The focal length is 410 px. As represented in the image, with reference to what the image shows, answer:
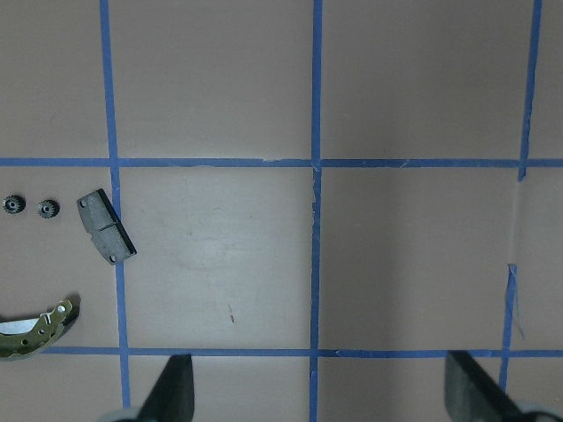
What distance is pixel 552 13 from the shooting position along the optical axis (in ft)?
1.50

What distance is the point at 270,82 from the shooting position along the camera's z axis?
1.558 feet

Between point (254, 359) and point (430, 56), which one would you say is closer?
point (430, 56)

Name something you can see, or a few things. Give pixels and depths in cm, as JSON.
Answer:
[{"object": "shoe", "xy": [33, 321], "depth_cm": 50.6}, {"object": "gears", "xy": [12, 205], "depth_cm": 49.4}]

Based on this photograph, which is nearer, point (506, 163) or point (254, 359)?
point (506, 163)

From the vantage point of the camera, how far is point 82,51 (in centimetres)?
47.4

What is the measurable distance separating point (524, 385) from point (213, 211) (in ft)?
1.48

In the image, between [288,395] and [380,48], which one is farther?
[288,395]

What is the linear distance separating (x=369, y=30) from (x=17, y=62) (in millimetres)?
405

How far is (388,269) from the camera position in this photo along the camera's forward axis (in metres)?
0.50

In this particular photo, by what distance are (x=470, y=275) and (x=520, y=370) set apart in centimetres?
14.3

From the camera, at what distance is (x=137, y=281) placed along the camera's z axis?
51.2cm

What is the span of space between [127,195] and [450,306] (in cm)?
41.8

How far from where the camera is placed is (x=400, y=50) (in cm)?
46.7

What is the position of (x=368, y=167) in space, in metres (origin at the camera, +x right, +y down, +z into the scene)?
(0.103, -0.051, 0.487)

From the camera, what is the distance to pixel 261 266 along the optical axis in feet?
1.66

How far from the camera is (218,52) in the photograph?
47.1 centimetres

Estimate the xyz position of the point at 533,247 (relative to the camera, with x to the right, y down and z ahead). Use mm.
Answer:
(305, 44, 497)
